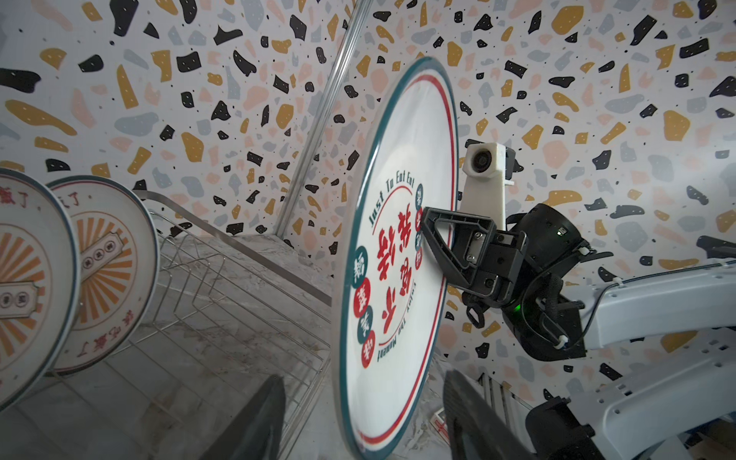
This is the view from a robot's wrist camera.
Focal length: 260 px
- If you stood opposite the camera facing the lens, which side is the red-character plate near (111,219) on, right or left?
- Right.
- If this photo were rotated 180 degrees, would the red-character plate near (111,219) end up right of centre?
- Yes.
